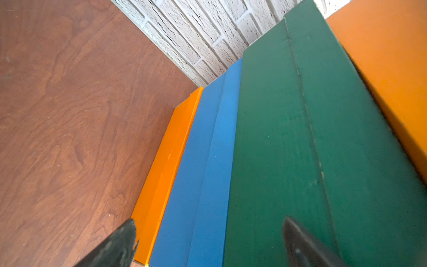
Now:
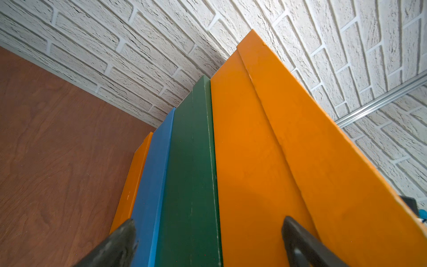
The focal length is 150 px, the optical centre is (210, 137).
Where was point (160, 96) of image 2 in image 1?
[213, 48]
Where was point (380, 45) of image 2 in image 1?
out of view
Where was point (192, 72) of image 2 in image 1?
[262, 21]
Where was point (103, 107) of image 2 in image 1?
[149, 46]
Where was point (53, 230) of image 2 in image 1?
[86, 172]
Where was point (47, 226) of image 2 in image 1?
[80, 165]
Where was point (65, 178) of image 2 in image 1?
[102, 117]
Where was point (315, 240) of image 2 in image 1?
on the gripper
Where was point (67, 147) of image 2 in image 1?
[108, 81]
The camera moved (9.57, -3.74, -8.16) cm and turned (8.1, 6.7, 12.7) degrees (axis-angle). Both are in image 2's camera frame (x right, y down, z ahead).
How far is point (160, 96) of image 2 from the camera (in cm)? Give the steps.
Same point in image 1: (213, 48)
Lens distortion: small, but non-square pixels can throw off triangulation
Estimated depth ≈ 58.9 cm
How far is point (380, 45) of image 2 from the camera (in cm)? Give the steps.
Same point in image 1: out of view, so can't triangulate
Estimated depth ≈ 50.3 cm
